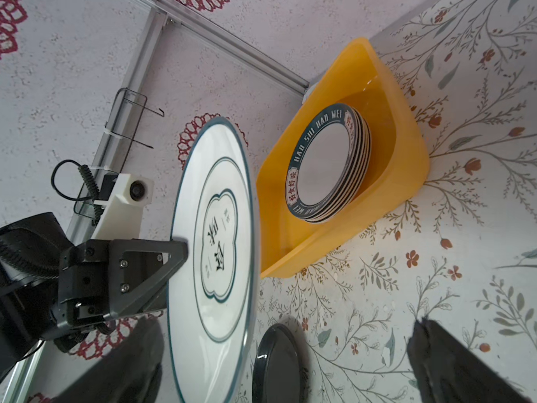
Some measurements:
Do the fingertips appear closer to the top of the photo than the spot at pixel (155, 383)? Yep.
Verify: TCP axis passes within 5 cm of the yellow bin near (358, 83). nope
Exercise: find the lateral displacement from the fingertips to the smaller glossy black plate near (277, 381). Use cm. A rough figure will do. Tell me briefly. About 2 cm left, I think.
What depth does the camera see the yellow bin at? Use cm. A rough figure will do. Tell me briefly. Looks like 42 cm.
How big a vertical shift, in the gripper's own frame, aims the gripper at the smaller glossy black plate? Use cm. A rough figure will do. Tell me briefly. Approximately 36 cm down.
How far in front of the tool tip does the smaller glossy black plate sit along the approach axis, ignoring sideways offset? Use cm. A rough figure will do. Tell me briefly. Estimated 18 cm.
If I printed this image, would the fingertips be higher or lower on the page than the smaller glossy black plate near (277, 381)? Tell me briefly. The fingertips are higher in the image.
